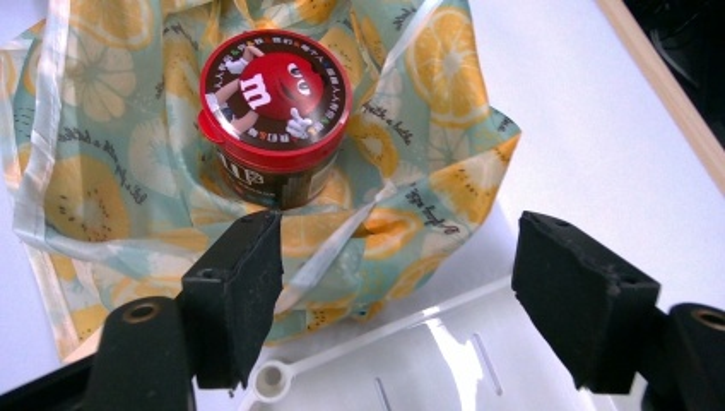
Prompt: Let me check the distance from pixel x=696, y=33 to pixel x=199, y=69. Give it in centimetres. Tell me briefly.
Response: 180.6 centimeters or so.

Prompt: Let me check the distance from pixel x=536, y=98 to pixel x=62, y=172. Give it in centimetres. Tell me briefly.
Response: 30.1 centimeters or so.

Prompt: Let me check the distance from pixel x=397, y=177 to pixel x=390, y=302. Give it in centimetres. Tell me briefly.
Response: 7.3 centimeters or so.

